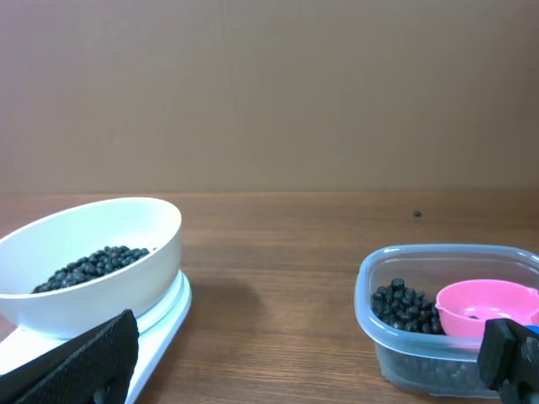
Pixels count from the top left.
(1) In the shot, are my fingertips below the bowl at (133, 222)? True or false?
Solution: true
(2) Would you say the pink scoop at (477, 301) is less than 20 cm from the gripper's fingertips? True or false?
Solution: false
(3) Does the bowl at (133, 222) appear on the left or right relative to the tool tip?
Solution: left
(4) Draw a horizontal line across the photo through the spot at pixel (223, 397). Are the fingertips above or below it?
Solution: above
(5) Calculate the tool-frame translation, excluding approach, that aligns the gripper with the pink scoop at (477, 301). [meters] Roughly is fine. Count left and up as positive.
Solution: -0.13, -0.13
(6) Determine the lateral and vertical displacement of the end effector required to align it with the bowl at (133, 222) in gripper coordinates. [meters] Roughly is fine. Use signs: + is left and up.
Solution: 0.20, -0.12
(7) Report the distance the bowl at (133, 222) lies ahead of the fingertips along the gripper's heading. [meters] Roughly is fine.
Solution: 0.28
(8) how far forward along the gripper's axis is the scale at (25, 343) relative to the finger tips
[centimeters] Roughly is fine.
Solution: 17
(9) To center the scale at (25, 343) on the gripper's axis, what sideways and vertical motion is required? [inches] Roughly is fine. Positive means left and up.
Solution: 10, -7
